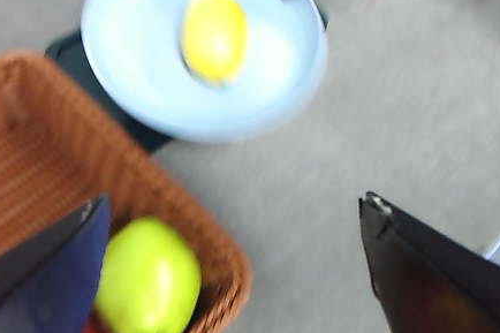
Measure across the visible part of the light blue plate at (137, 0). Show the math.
True span ~ 22.6 cm
Edges: (82, 39), (325, 39)
Span in pixels = 325 - 82 = 243 px
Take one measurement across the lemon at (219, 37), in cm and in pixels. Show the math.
True span ~ 6.0 cm
Edges: (182, 34), (247, 40)
Span in pixels = sqrt((247 - 182)**2 + (40 - 34)**2) = 65 px
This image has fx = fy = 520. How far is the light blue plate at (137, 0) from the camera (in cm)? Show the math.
Distance from the camera = focal length * true span / span in pixels = 520 * 22.6 / 243 = 48.4 cm
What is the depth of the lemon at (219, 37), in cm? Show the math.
Distance from the camera = focal length * true span / span in pixels = 520 * 6.0 / 65 = 48.0 cm
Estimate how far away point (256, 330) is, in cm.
39.9
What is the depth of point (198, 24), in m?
0.476
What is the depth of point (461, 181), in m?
0.476
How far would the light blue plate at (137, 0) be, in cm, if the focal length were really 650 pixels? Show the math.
Distance from the camera = focal length * true span / span in pixels = 650 * 22.6 / 243 = 60.5 cm
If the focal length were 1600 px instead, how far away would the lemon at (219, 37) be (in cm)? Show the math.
Distance from the camera = focal length * true span / span in pixels = 1600 * 6.0 / 65 = 147.7 cm
